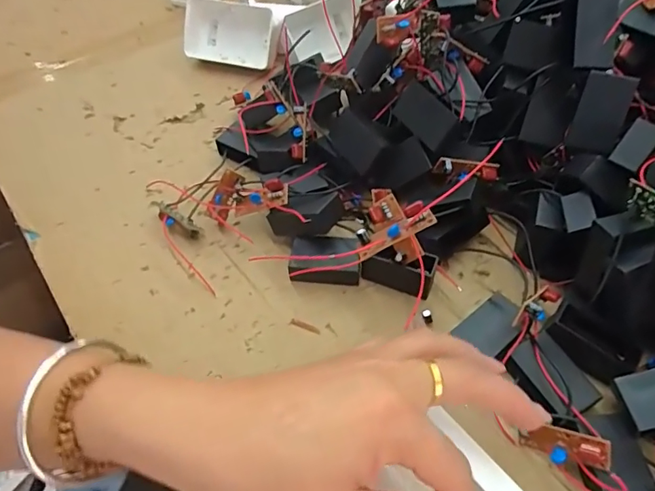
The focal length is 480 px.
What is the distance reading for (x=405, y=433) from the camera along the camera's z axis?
0.177 m

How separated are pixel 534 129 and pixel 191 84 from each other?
0.323 metres

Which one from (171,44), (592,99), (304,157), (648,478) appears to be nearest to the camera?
(648,478)

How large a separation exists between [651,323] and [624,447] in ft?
0.225

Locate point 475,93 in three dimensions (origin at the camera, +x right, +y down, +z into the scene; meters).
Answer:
(0.104, -0.106, 0.337)

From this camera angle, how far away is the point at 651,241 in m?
0.258

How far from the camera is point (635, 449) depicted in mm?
251

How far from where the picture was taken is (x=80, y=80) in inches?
19.42

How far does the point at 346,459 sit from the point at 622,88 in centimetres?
27.2

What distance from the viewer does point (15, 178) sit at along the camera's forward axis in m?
0.415

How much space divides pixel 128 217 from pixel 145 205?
0.016 meters

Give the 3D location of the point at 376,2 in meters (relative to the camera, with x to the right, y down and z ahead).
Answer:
(0.041, -0.203, 0.404)

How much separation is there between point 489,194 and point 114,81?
37.1cm

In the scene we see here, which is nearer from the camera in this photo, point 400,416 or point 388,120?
point 400,416

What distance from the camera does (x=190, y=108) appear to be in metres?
0.455

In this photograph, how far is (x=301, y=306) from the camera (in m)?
0.328

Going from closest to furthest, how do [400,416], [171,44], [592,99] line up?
1. [400,416]
2. [592,99]
3. [171,44]

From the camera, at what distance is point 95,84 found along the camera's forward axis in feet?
1.575

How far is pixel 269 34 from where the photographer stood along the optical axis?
473 mm

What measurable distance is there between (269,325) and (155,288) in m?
0.086

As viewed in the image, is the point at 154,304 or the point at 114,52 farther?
the point at 114,52

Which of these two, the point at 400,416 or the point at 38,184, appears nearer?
the point at 400,416

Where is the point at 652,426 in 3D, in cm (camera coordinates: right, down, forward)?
(16.4, 9.2, 24.0)
